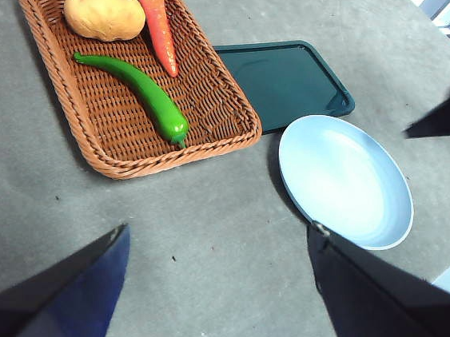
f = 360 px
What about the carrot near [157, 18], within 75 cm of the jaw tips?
Yes.
